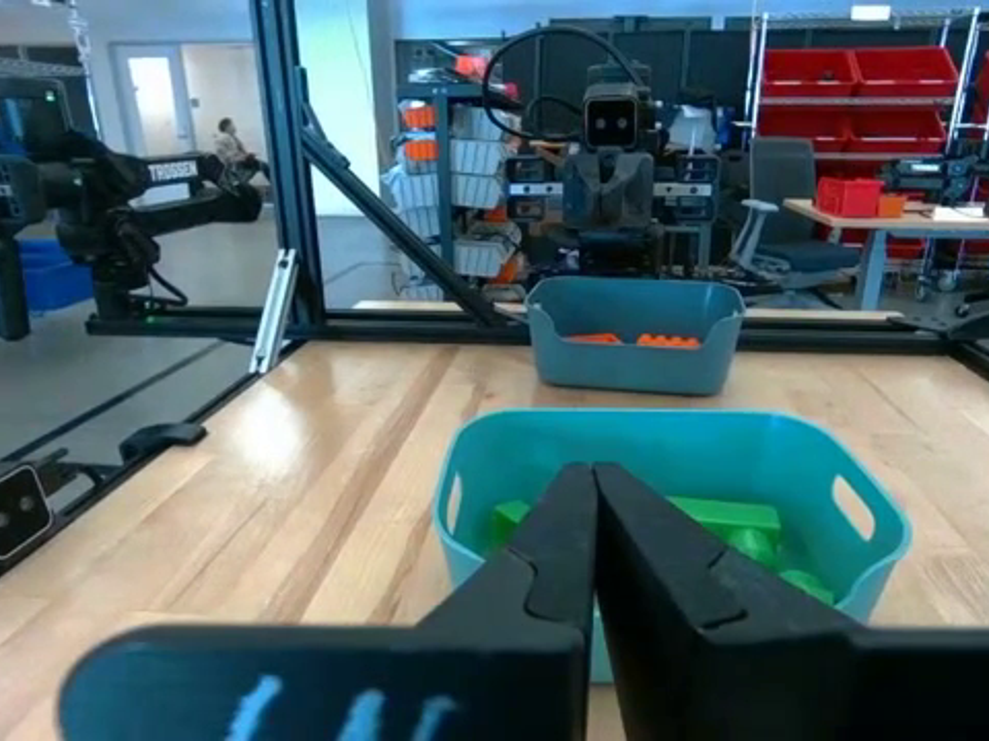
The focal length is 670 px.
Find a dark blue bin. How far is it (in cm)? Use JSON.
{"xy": [629, 307], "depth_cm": 70.3}
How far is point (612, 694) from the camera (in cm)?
29.3
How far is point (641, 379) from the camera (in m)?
0.598
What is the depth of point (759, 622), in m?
0.058
